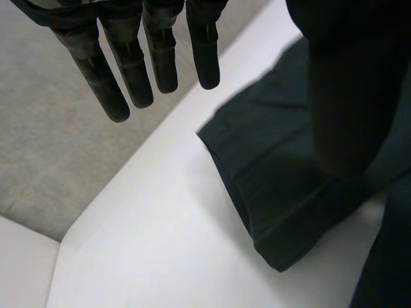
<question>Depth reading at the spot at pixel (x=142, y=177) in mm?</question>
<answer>541</answer>
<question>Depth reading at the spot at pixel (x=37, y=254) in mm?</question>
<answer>543</answer>
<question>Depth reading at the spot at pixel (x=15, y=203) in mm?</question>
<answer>579</answer>
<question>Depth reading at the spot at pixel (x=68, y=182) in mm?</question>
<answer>609</answer>
